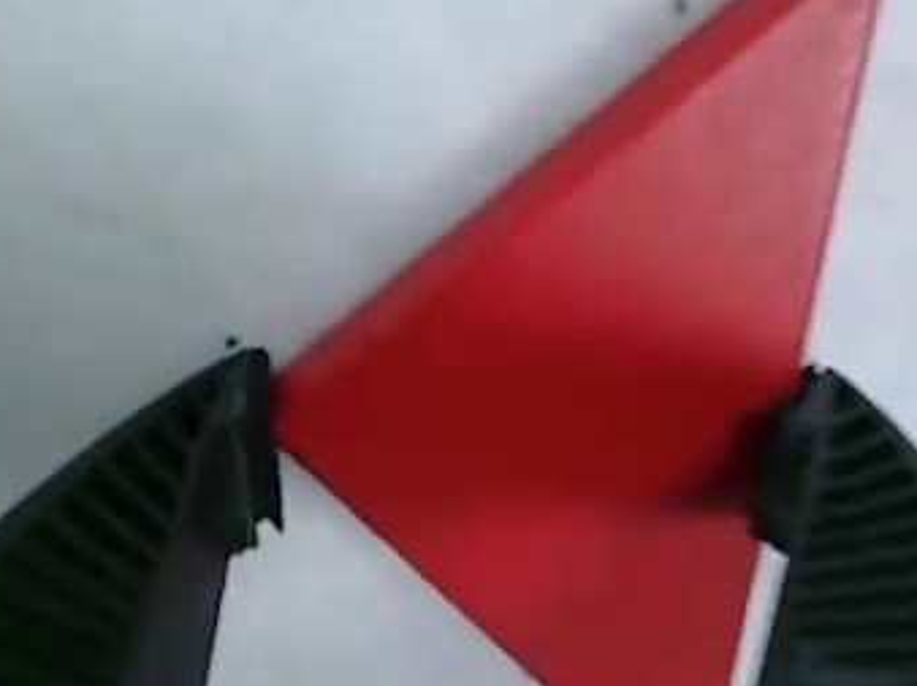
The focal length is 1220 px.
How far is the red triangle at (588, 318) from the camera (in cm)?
11.7
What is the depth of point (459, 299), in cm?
11.2
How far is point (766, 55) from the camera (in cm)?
10.4
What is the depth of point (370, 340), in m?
0.114
